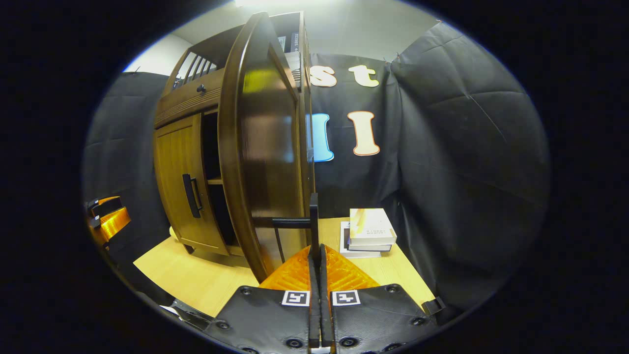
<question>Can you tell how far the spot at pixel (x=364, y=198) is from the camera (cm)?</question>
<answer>Estimated at 101.2 cm.</answer>
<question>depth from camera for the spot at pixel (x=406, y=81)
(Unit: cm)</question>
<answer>Around 72.6 cm.</answer>
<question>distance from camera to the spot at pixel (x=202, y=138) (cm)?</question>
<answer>I'd estimate 33.6 cm.</answer>
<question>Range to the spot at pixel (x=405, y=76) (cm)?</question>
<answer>Around 71.5 cm.</answer>
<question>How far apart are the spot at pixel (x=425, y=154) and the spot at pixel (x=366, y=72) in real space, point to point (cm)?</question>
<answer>It comes to 82.3 cm.</answer>
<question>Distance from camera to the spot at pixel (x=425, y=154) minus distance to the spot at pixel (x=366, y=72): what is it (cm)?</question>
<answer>Approximately -16.6 cm.</answer>
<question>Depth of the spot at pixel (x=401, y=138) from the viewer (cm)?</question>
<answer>91.2 cm or so.</answer>
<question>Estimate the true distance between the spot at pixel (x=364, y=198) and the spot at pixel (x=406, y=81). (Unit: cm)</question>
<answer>Looks like 98.3 cm.</answer>
